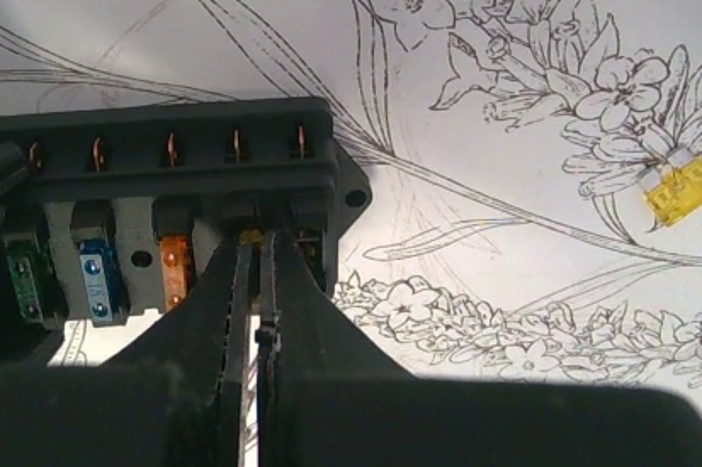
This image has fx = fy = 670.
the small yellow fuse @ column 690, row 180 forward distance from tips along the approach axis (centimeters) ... 3.2
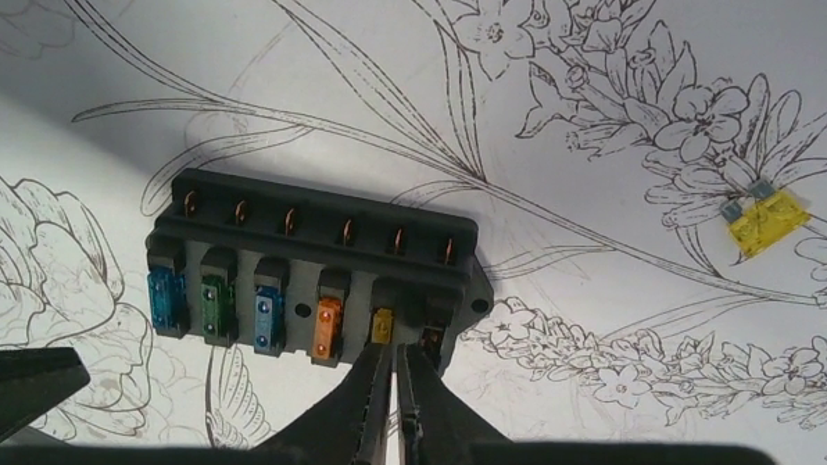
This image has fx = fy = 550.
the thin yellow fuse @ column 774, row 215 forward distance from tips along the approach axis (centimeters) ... 3.4
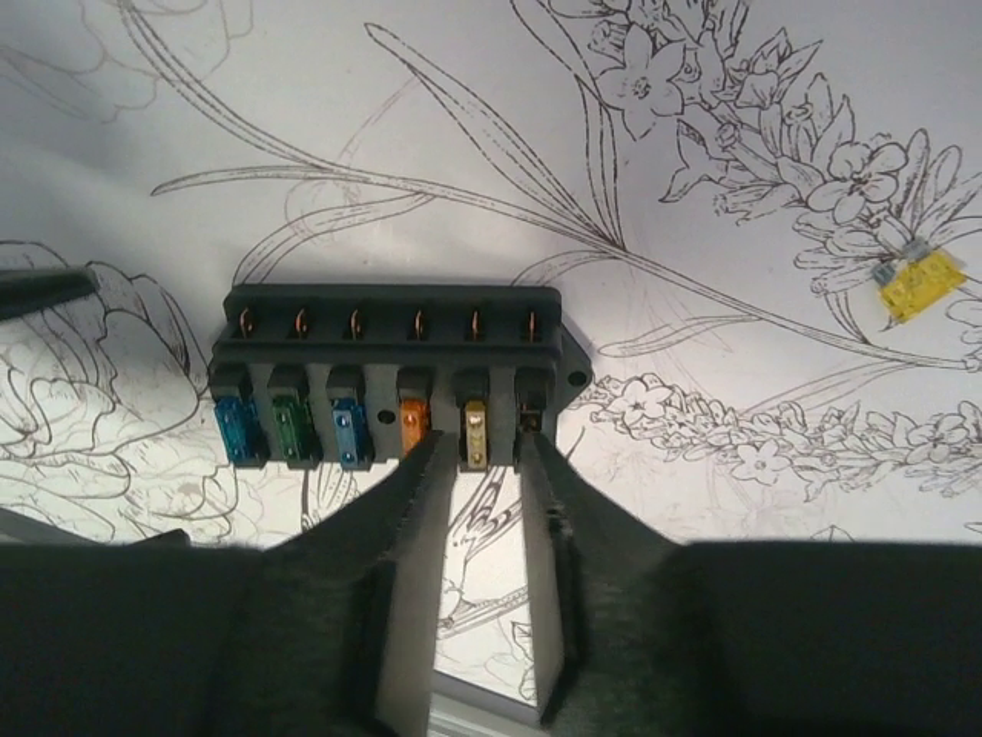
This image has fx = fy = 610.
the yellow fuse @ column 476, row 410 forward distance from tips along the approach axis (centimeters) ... 0.7
